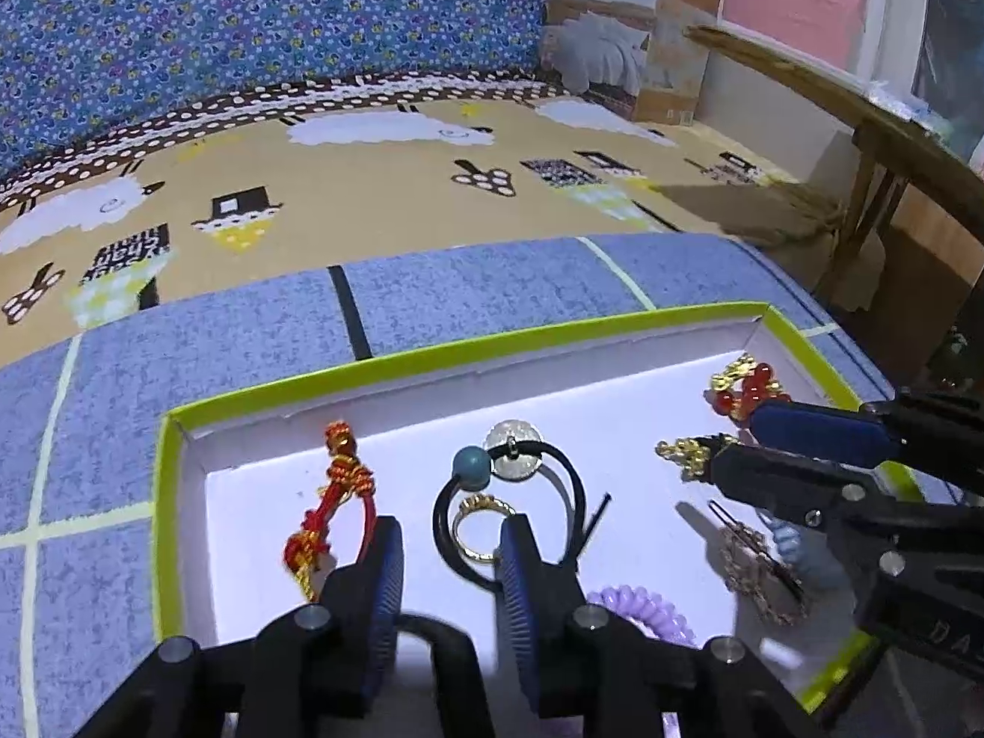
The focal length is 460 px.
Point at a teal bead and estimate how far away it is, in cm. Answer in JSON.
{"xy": [475, 461], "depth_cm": 14.8}
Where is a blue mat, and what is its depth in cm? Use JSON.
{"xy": [230, 360], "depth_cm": 18.8}
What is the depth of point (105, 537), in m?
0.129
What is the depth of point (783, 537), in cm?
14.0
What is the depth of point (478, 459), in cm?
14.9
